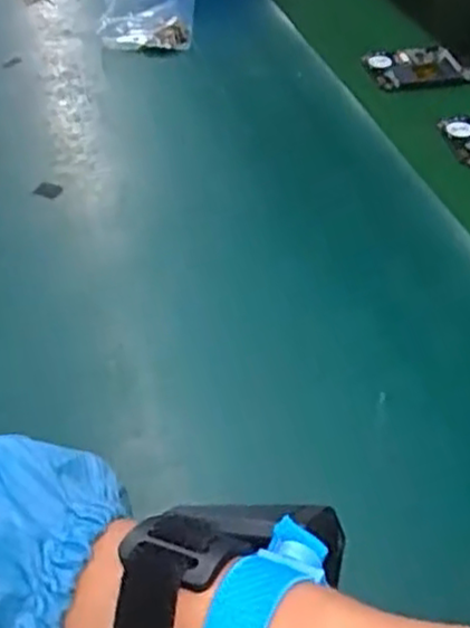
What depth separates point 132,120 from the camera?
58.4cm

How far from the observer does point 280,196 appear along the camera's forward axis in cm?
53.7

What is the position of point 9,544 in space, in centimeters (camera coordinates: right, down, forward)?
(-7.4, 7.6, 24.7)

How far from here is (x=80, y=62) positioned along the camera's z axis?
65.9 cm

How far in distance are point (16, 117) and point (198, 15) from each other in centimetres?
25.6

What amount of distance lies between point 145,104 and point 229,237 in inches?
6.80

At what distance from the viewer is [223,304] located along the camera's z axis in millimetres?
463

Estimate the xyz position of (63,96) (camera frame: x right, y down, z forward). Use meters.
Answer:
(-0.150, -0.189, 0.622)

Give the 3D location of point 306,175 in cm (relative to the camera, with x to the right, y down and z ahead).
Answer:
(5.3, -10.3, 54.8)

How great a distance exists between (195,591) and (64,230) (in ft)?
1.046

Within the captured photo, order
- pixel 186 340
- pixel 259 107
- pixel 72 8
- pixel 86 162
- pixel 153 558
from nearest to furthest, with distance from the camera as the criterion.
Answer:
1. pixel 153 558
2. pixel 186 340
3. pixel 86 162
4. pixel 259 107
5. pixel 72 8

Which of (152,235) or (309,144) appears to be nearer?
(152,235)

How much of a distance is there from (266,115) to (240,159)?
0.067m

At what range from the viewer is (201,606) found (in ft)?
0.766

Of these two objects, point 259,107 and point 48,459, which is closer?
point 48,459

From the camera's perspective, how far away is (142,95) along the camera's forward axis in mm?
617

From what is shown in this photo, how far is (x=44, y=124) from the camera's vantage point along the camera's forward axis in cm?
59.7

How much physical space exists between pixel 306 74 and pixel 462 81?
0.133 meters

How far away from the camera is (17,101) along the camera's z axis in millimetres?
630

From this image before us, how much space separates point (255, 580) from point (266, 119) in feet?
1.425

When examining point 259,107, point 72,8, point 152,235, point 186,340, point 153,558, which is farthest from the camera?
point 72,8

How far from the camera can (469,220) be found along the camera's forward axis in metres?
0.567
